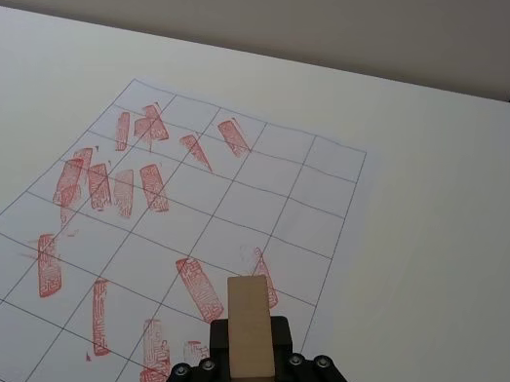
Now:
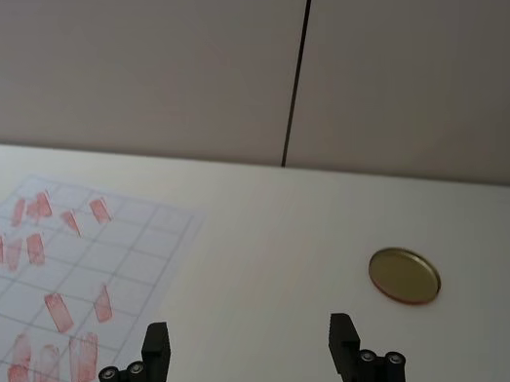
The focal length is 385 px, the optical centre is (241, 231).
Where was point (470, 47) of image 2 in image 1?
out of view
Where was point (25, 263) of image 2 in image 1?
[143, 207]
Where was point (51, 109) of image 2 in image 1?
out of view
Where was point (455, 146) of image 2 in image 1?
out of view
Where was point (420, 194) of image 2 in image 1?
out of view
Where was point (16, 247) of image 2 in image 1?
[126, 181]
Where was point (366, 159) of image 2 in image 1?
out of view
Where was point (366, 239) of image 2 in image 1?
out of view
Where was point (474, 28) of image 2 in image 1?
out of view
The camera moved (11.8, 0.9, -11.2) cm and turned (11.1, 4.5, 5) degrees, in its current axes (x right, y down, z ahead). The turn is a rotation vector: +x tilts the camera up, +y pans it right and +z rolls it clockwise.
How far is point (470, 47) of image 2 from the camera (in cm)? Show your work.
In image 1: out of view, so can't triangulate
Depth by eye ≈ 39.4 cm
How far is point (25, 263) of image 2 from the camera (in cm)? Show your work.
In image 1: (143, 207)
Lens distortion: small
Corrected for the turn = (143, 207) rotated by (-11.1, -4.5, -5) degrees = (111, 293)
Parallax in x = 111 - 25 = 86 px
Pixels from centre = 111 - 241 = -130 px
Depth = (focal length × move right - pixels from centre × move ahead) / parallax = (385 × 11.8 - (-130) × (-11.2)) / 86 = (4543 - 1456) / 86 = 3087 / 86 = 35.9 cm
